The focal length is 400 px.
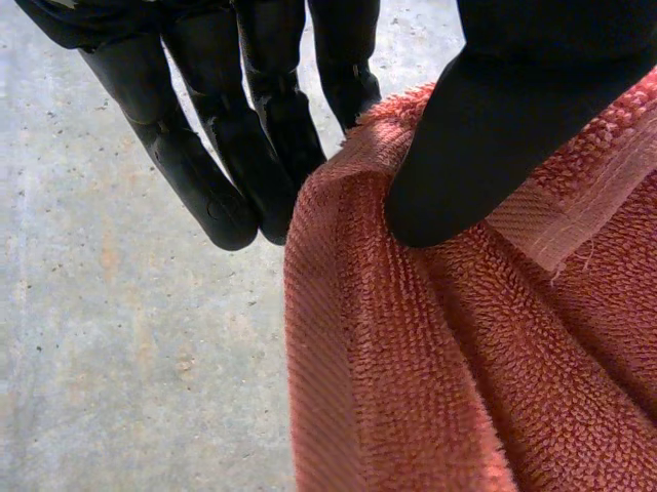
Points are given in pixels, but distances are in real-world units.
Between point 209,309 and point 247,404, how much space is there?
6.19 inches

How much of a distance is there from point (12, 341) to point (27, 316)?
0.038 m

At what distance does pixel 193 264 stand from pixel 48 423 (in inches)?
11.36

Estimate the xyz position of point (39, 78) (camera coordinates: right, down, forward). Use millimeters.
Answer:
(-465, -275, 640)

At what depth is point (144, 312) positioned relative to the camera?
0.606 meters

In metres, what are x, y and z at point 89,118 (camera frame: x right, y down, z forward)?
(-0.387, -0.212, 0.645)

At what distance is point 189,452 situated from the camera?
0.580m

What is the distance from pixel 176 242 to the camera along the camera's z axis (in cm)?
63.6

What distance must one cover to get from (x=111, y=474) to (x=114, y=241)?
332 mm

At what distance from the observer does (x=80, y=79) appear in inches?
25.77

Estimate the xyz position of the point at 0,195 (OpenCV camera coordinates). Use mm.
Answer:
(-489, -81, 593)

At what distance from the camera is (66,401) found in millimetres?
558

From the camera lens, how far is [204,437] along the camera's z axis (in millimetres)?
589

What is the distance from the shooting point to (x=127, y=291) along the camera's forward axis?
60.6 cm

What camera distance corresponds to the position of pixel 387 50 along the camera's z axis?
749mm

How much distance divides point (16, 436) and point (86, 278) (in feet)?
0.735

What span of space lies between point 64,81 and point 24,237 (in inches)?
10.35

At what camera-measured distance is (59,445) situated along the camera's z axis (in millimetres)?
545
